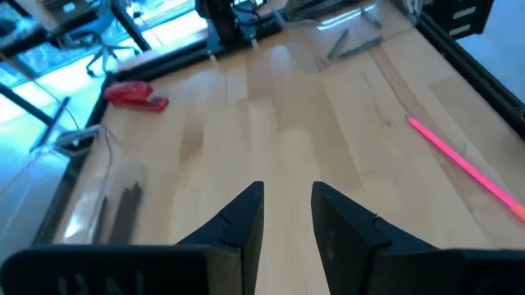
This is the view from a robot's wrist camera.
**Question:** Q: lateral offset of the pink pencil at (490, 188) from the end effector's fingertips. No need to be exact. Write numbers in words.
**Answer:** twenty-four centimetres right

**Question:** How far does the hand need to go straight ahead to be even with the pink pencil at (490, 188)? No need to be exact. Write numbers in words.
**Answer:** sixteen centimetres

